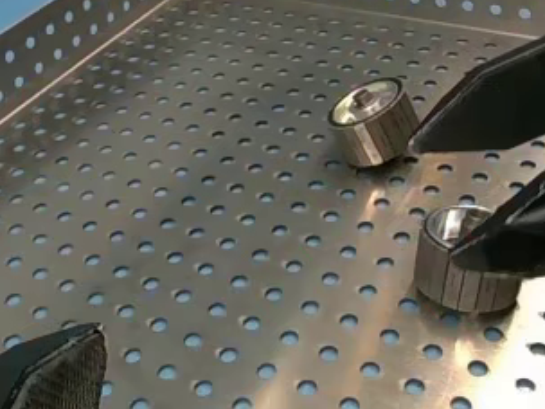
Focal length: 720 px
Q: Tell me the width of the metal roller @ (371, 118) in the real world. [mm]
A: Roughly 32 mm
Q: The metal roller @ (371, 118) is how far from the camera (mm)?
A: Roughly 282 mm
